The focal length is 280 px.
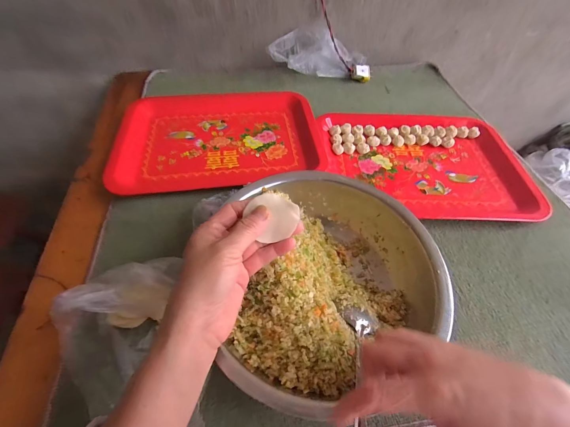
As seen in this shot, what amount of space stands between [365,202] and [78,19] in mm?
720

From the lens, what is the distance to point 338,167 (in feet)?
1.68

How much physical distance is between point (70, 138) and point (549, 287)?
1.08 meters

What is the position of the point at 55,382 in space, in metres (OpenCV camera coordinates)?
(-0.248, 0.183, 0.298)

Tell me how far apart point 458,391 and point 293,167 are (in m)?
0.39

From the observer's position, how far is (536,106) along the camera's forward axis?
97.9cm

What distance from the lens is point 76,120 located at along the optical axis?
0.75 metres

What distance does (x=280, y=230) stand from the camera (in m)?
0.26

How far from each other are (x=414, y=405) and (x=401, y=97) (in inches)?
26.22

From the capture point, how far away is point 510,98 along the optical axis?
946 millimetres

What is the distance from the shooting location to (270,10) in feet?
2.09

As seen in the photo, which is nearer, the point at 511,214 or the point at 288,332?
the point at 288,332

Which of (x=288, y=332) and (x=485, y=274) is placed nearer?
(x=288, y=332)

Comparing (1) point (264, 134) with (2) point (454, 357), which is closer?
(2) point (454, 357)

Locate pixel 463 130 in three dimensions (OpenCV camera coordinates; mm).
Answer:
(366, -170, 566)

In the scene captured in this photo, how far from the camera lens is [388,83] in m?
0.71

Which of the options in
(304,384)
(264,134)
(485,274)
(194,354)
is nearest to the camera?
(194,354)

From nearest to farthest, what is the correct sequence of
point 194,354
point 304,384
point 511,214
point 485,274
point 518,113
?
point 194,354, point 304,384, point 485,274, point 511,214, point 518,113

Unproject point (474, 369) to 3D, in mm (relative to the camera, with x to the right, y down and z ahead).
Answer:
(133, 109, 193)

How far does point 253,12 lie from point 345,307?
67.7cm

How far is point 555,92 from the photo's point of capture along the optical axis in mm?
957

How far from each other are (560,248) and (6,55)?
1.17m

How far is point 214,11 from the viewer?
628 millimetres
